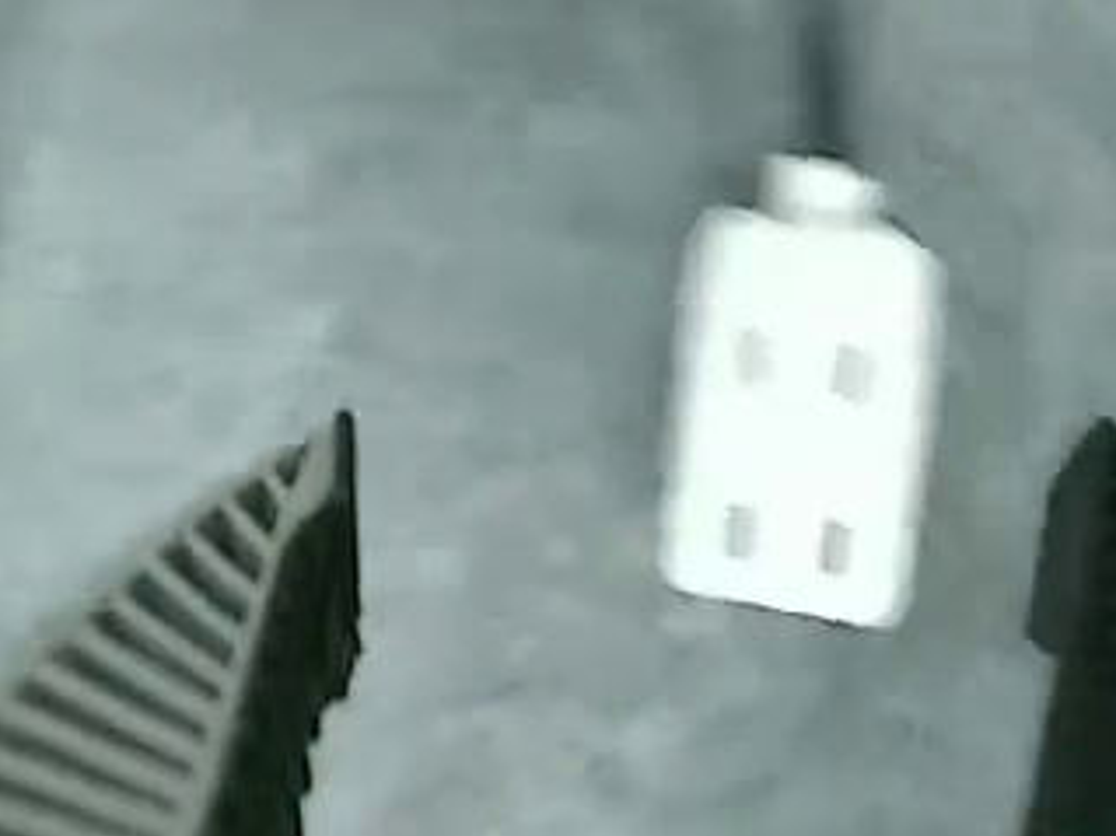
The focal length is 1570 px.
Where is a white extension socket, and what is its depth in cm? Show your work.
Location: (802, 299)
Opposite edges: (788, 609), (822, 159)
Apparent span = √((822 - 788)² + (609 - 159)²) = 451 px
Real span ≈ 6.0 cm
Depth = focal length × real span / apparent span = 1570 × 6.0 / 451 = 20.9 cm
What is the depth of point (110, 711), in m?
0.092
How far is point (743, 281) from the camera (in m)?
0.210
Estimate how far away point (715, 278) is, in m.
0.213
